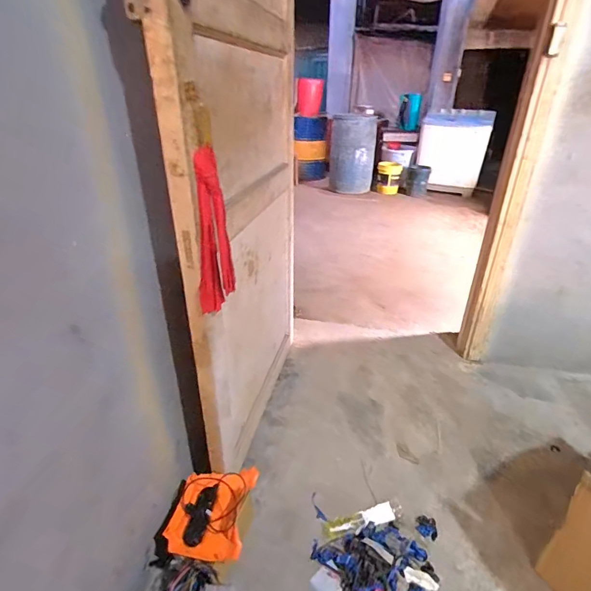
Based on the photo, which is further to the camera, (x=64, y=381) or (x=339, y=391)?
(x=339, y=391)

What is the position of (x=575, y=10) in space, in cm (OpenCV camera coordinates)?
(80.6, -82.0, 108.4)

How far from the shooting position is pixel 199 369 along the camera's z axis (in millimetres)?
890

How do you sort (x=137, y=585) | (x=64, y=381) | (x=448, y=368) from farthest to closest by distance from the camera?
(x=448, y=368) > (x=137, y=585) > (x=64, y=381)

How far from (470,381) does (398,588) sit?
851 mm

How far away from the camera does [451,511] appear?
1089 millimetres

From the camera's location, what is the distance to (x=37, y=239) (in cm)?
47.9

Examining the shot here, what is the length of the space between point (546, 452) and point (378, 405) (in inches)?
22.61

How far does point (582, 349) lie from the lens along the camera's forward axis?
160.6 centimetres

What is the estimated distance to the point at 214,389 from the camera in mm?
926

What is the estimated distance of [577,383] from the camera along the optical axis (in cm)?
157.6

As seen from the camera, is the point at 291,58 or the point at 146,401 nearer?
the point at 146,401

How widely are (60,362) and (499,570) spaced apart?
113.0cm

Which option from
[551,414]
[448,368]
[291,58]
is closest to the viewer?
[291,58]

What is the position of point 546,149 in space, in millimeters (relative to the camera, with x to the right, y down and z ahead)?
(829, -483, 1246)

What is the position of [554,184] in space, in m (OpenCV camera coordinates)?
(0.899, -0.384, 1.308)

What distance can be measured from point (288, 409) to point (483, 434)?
0.68 m

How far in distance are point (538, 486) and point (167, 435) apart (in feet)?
3.74

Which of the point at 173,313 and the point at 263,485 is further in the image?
the point at 263,485

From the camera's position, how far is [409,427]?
1.35 m

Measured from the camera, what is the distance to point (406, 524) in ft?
3.44

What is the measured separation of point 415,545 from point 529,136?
1292 millimetres

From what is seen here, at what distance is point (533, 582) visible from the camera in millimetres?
949
